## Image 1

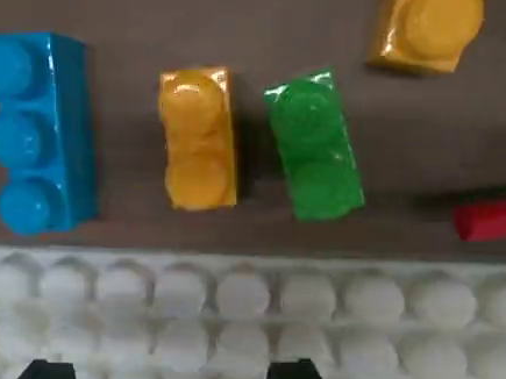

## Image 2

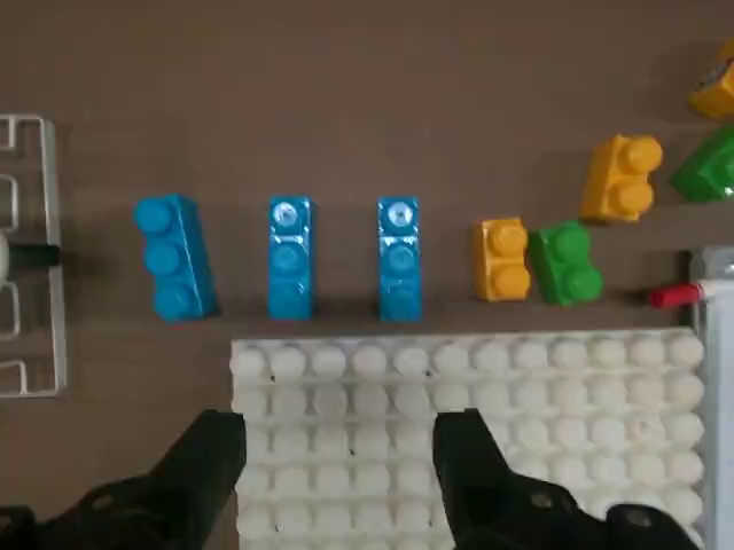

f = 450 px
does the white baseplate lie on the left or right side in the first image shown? Left.
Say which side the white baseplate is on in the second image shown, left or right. Right.
